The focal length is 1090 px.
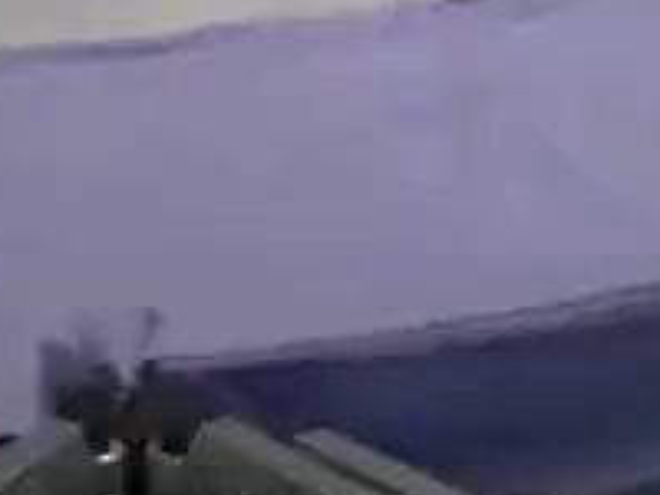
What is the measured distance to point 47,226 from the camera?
38.7cm

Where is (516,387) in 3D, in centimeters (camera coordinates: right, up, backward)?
(3.9, -3.0, -26.4)

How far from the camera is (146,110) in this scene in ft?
1.55

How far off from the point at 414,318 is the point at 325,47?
22.6 cm

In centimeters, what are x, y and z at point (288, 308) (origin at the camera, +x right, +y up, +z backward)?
(-1.4, -1.9, -35.5)

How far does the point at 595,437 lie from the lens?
0.910ft

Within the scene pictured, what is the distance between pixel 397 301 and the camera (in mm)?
364

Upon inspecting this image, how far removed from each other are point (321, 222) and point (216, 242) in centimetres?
4.0

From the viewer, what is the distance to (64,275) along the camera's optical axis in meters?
0.36

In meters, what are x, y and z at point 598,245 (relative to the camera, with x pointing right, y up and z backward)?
(0.087, 0.002, -0.400)

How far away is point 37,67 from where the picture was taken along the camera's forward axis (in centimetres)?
50.3

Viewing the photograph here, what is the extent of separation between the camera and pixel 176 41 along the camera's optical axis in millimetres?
532

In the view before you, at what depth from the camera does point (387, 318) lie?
355 mm

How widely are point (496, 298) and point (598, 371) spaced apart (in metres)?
0.10

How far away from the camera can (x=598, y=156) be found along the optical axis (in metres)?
0.46
